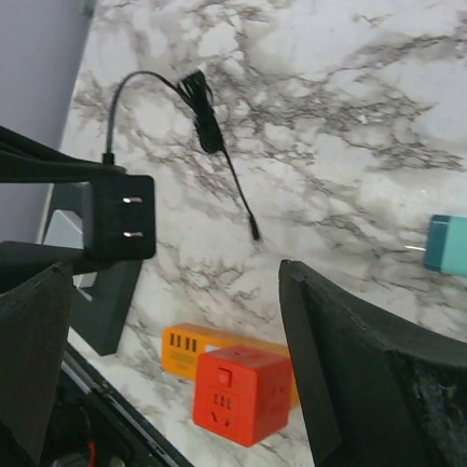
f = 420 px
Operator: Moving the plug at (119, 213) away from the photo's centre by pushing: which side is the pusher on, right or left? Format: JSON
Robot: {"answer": "right"}
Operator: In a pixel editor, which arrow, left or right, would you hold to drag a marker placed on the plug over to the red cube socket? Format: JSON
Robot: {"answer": "right"}
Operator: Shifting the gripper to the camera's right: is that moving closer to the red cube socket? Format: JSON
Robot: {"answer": "yes"}
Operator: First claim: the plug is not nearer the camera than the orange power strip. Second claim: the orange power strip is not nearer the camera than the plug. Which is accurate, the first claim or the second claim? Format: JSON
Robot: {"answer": "the second claim"}
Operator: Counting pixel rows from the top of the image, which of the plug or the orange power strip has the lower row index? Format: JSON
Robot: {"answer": "the plug"}
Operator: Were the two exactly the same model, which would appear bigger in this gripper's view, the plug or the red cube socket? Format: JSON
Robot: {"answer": "the plug"}
